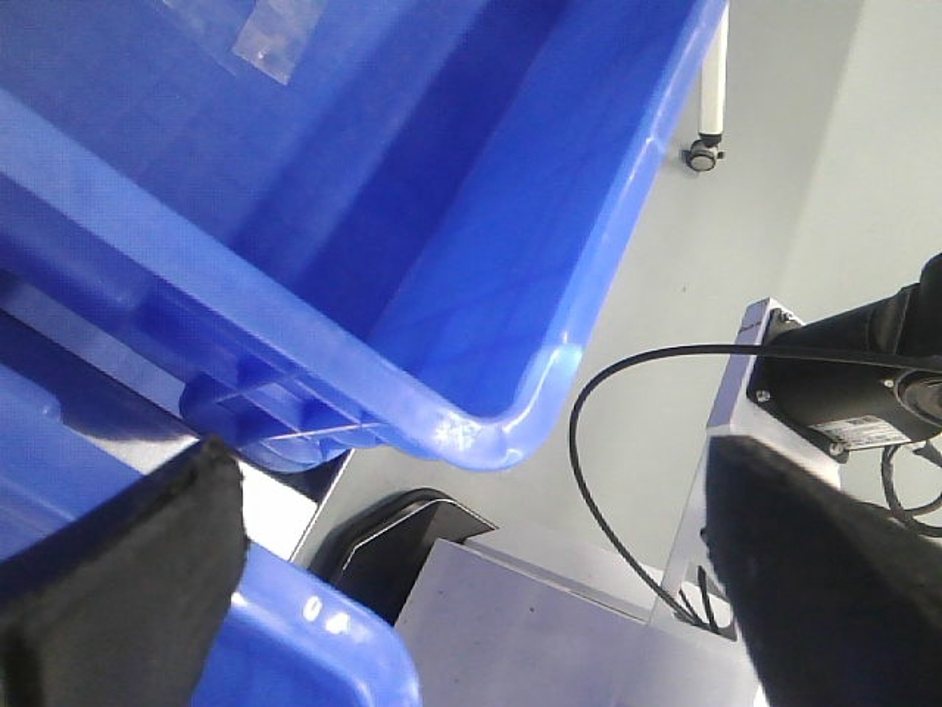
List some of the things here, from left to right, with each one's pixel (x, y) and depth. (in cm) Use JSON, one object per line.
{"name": "blue plastic bin", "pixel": [286, 638], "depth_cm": 16.7}
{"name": "blue plastic bin", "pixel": [315, 230], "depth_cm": 36.4}
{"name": "caster wheel", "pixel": [701, 158], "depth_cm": 167.8}

